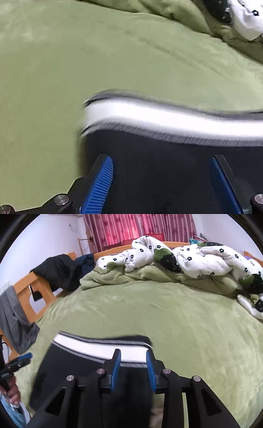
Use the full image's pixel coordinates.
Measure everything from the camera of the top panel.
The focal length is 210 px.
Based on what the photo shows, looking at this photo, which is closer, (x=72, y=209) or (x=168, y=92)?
(x=72, y=209)

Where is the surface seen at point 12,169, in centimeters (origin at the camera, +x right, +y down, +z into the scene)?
(-13.6, 6.9, 19.8)

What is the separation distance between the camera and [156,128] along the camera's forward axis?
239 mm

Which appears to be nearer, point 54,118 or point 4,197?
point 4,197

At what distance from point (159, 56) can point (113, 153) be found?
0.32m

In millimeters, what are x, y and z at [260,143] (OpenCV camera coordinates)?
(183, 54, 254)

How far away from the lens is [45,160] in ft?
0.72

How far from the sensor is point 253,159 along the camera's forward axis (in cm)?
23.6

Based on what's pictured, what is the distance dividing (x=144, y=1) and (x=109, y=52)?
1.104ft

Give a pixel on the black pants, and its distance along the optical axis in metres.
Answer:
(185, 189), 0.192 metres

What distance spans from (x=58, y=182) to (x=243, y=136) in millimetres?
244

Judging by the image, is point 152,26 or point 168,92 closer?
point 168,92

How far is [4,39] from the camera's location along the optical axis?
1.201 ft

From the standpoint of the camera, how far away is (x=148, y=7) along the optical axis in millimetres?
646

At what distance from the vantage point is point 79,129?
0.26m

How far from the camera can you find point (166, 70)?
426mm

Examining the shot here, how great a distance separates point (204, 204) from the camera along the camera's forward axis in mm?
180

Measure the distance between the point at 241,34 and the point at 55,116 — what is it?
676 mm
